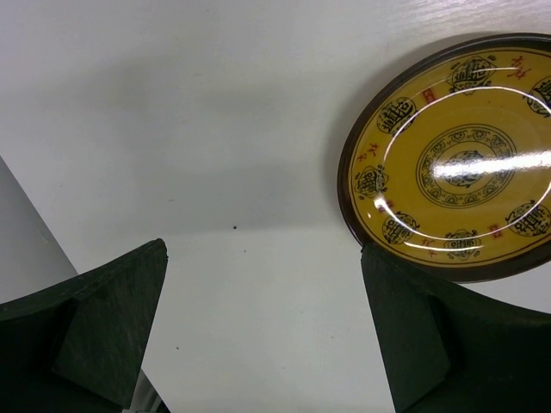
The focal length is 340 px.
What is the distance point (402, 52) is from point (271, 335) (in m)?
0.255

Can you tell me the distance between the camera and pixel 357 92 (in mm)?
191

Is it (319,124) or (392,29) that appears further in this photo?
(319,124)

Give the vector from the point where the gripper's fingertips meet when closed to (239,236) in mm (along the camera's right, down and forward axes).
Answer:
(-23, 4, 111)

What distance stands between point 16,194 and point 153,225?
151 millimetres

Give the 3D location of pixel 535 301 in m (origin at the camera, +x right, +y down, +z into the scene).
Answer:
(0.187, 0.069, 0.242)

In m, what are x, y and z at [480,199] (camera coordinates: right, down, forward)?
(0.124, -0.005, 0.206)

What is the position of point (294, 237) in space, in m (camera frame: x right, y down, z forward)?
(0.011, 0.022, 0.251)

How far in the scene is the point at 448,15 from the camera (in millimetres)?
164

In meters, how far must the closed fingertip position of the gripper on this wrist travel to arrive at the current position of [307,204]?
0.092

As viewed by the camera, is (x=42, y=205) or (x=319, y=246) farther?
(x=42, y=205)

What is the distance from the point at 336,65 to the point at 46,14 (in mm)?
174

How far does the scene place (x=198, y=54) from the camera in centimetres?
19.6

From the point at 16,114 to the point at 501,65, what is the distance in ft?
1.008

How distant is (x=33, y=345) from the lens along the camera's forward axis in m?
0.068

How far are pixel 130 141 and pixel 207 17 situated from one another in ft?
0.329

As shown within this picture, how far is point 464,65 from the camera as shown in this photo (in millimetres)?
167

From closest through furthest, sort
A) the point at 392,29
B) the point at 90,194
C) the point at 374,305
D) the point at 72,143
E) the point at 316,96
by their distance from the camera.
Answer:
the point at 374,305
the point at 392,29
the point at 316,96
the point at 72,143
the point at 90,194

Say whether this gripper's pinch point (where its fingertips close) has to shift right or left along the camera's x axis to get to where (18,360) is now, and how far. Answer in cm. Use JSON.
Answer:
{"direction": "left", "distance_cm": 4.4}

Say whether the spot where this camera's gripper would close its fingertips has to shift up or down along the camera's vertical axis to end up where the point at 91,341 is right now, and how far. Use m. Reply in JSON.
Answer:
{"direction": "down", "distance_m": 0.018}

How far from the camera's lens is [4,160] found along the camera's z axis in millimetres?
264

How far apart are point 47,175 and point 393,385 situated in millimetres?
281

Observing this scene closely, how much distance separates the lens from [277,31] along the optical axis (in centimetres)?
18.2

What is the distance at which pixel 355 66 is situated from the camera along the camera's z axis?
184 mm

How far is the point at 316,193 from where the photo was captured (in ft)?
0.750

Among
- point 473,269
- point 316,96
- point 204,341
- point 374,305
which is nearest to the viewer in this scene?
point 374,305
